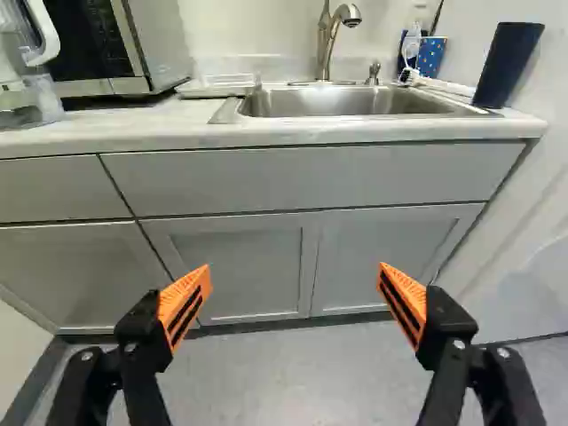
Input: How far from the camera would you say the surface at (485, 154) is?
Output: Looks like 47.2 centimeters.
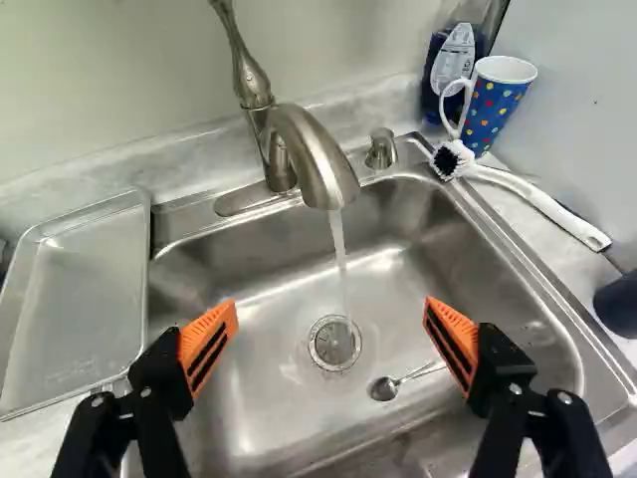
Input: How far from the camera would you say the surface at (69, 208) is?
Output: Looks like 41.4 centimeters.
